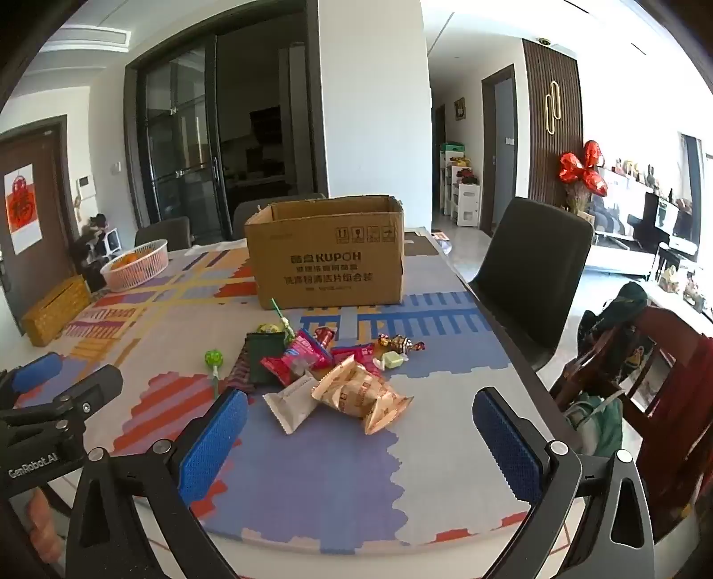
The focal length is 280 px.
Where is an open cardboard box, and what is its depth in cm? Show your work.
Location: (328, 258)
Endpoints: (249, 258), (403, 248)
Apparent size = √((403 - 249)² + (258 - 248)²) = 154 px
Physical size ≈ 23.0 cm
Depth = focal length × physical size / apparent size = 280 × 23.0 / 154 = 41.8 cm
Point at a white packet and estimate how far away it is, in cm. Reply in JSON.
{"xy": [292, 401], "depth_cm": 25.2}
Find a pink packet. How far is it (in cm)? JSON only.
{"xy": [299, 361], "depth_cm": 29.2}
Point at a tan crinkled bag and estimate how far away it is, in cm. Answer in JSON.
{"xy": [361, 394], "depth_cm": 23.6}
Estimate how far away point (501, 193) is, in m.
3.04
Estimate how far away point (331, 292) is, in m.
0.42
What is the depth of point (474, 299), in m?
0.44
